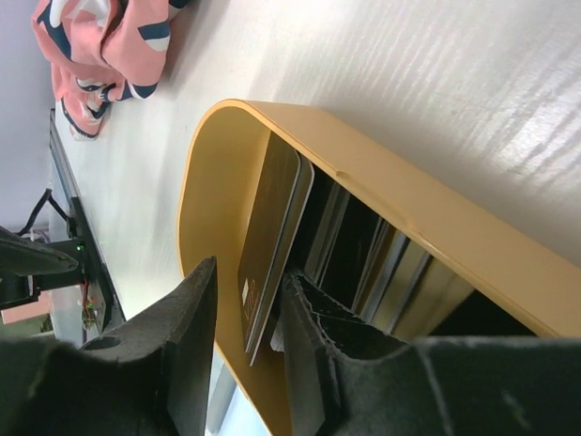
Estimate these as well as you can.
1. How far from the camera would you say the surface at [320, 401] is (inches)?
2.5 inches
2. How far from the camera would you say the surface at [166, 389] is (inches)?
2.5 inches
3. How far from the camera would you say the surface at [398, 58] is (inches)?
5.5 inches
4. How far from the camera would you say the surface at [301, 23] is (inches)?
6.8 inches
5. How far from the camera would you say the surface at [23, 284] is (inches)?
17.9 inches
6. How far from the camera would you say the surface at [56, 39] is (inches)?
10.7 inches
7. How far into the scene is the surface at [129, 97], counting from the camera (inches)?
13.1 inches
8. How far would I have to move to get from the surface at [398, 58] to the surface at [301, 23] in a straight line (inches)?
2.1 inches
